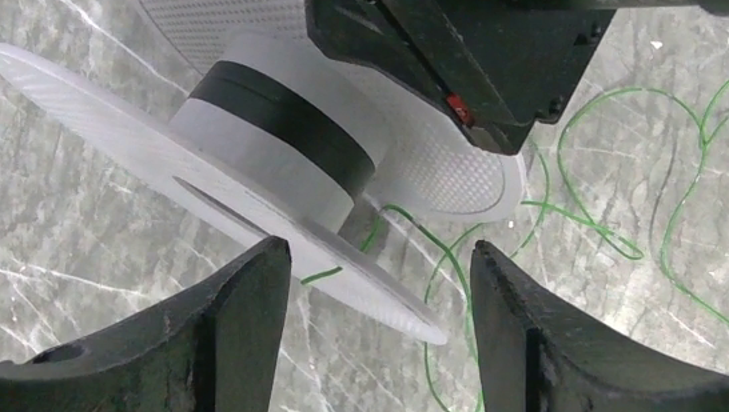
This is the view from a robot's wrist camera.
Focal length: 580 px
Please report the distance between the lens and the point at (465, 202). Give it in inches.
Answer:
9.8 inches.
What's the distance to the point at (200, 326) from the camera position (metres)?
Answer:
0.091 metres.
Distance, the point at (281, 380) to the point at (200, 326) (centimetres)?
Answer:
28.9 centimetres.
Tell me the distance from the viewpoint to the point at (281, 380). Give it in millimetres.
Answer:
365 millimetres.
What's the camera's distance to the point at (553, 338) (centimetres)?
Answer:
8.3 centimetres.
